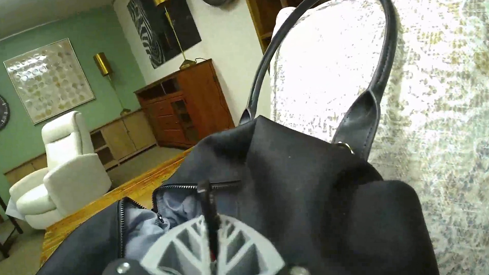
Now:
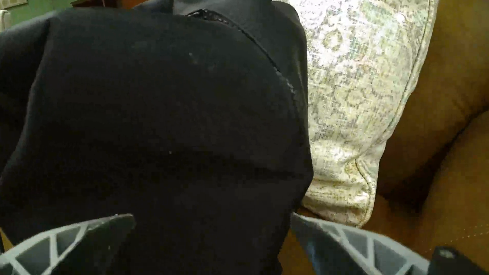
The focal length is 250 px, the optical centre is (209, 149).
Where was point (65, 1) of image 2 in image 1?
[128, 91]
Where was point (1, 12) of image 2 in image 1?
[73, 113]
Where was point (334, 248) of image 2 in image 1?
on the gripper
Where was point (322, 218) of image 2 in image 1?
out of view
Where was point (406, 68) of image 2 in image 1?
out of view
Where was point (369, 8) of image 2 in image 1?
out of view
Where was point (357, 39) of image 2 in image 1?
out of view
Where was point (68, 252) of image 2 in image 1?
on the gripper
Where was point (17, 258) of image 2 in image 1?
on the gripper
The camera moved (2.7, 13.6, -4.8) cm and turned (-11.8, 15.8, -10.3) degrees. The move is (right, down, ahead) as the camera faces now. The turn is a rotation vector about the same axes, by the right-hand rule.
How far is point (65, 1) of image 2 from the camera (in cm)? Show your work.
Same point in image 1: (128, 91)
Lens distortion: too large to triangulate
Depth by eye ~ 343.2 cm
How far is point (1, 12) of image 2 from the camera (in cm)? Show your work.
Same point in image 1: (73, 113)
Lens distortion: too large to triangulate
Depth by eye ~ 195.7 cm
